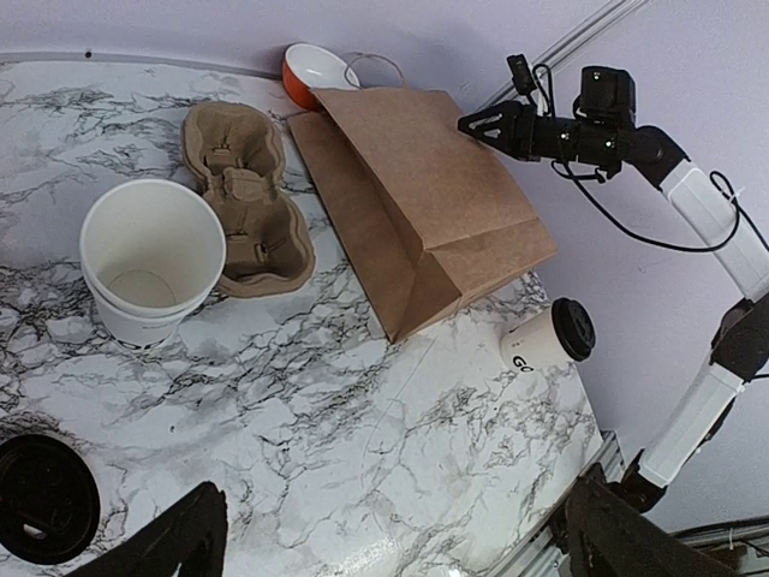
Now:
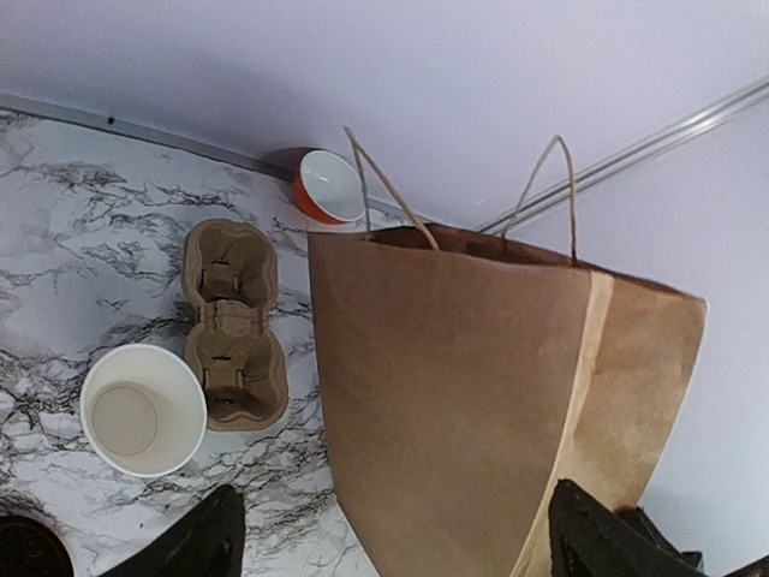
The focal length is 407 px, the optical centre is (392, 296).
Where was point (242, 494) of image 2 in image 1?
[281, 379]
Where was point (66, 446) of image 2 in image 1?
[78, 351]
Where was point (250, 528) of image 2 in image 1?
[297, 416]
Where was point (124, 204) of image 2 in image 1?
[114, 115]
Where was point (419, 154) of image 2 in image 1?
[401, 35]
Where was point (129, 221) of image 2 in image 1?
[121, 128]
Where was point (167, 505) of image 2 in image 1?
[199, 400]
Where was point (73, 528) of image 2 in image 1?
[95, 444]
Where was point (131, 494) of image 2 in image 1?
[156, 393]
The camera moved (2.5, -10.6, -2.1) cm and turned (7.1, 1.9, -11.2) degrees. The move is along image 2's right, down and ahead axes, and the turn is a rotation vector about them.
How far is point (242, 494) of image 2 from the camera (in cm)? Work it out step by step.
Match in image 1: (281, 379)
Lens distortion: too large to triangulate
Estimated depth ≈ 35.9 cm
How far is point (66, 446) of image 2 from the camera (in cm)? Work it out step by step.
Match in image 1: (78, 351)
Lens distortion: too large to triangulate
Estimated depth ≈ 25.8 cm
